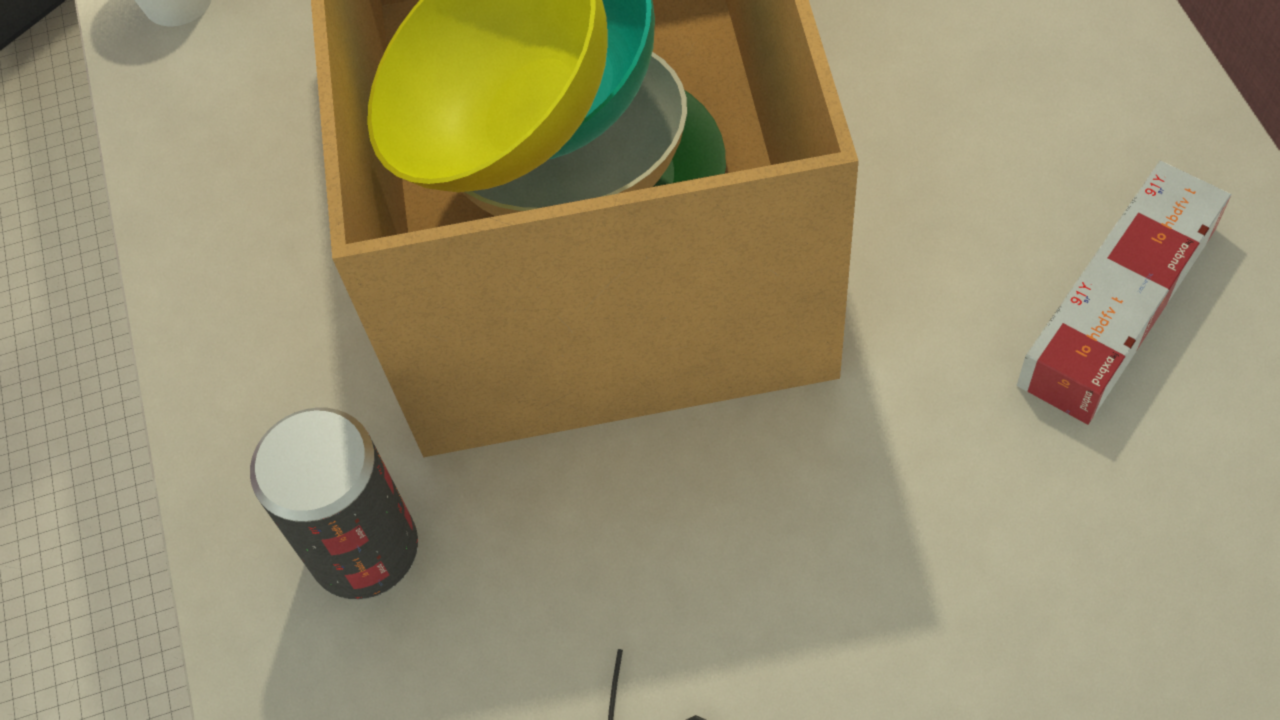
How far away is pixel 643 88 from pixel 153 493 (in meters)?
1.108

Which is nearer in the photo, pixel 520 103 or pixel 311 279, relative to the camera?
pixel 520 103

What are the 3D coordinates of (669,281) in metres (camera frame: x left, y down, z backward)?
(-0.016, -0.042, -0.793)

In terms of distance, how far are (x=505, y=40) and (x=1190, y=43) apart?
1.578ft

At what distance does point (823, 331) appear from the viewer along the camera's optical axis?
2.842 feet

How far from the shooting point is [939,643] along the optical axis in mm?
833

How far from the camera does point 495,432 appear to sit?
0.903 metres

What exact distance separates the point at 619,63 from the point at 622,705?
0.385 metres

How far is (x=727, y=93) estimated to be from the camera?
1.033 metres

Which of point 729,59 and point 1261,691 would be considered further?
point 729,59

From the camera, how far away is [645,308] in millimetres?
812

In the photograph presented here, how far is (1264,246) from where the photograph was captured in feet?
3.096

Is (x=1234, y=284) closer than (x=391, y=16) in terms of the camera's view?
Yes

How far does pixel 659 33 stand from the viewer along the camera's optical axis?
1.065 metres

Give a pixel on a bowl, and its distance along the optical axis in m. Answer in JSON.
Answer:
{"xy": [484, 88], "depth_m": 0.885}

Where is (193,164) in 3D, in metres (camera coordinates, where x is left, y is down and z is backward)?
(0.311, -0.136, -1.041)

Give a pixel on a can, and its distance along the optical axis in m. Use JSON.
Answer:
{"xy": [335, 502], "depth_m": 0.768}

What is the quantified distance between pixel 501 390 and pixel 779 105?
0.243 m

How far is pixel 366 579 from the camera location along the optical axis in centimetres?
84.5
